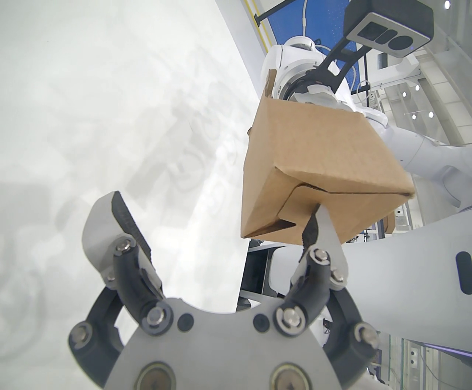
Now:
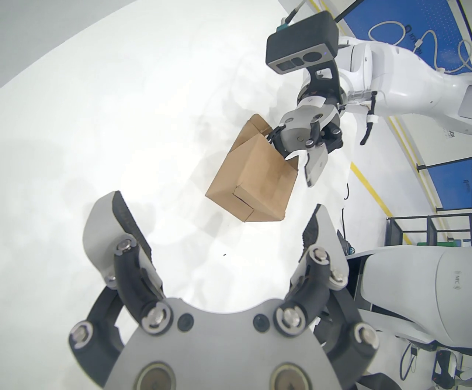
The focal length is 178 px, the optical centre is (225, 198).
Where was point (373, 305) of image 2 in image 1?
[278, 294]
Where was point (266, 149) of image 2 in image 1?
moved
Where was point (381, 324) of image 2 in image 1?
hidden
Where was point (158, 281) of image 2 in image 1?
on the gripper
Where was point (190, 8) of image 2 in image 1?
out of view
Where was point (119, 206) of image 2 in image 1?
on the gripper
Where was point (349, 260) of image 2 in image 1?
[259, 250]
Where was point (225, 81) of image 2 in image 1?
[123, 67]
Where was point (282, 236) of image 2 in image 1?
[198, 258]
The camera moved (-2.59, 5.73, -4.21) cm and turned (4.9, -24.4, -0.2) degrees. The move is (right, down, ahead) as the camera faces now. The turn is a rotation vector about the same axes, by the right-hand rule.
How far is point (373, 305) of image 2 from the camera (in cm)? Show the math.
In image 1: (278, 294)
Lens distortion: too large to triangulate
Estimated depth ~ 47.5 cm
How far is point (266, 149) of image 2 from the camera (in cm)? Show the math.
In image 1: it moved, so can't triangulate
Estimated depth ~ 22.0 cm
